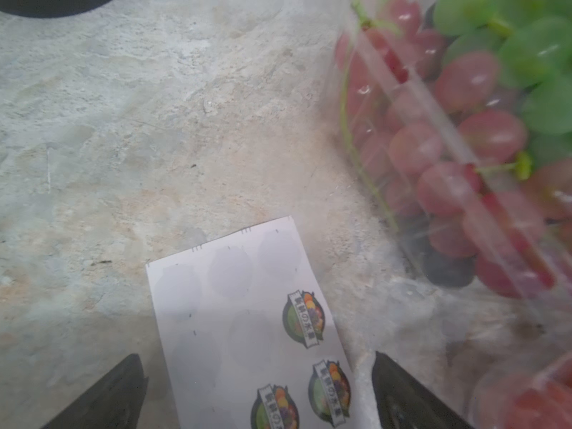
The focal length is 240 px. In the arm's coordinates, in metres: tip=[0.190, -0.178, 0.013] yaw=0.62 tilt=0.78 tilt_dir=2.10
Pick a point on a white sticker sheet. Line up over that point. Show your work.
White sticker sheet: pixel (248, 323)
Going straight down, the gripper lands at: (257, 357)
Offset right in the picture ≈ -0.003 m
Offset up in the picture ≈ 0.012 m
Picture right, in the arm's axes = (cos(yaw), sin(yaw)) = (cos(0.62), sin(0.62)) = (0.814, 0.581)
Picture up, in the arm's axes = (-sin(yaw), cos(yaw)) = (-0.581, 0.814)
Move = offset right × picture right + offset up × picture up = -0.003 × (0.814, 0.581) + 0.012 × (-0.581, 0.814) = (-0.009, 0.008) m
Target = tip + move = (0.190, -0.178) + (-0.009, 0.008) = (0.181, -0.170) m
Distance to move = √((-0.009)² + 0.008²) = 0.012 m
Already lined up (within 0.02 m)? 0.012 < 0.02, so yes
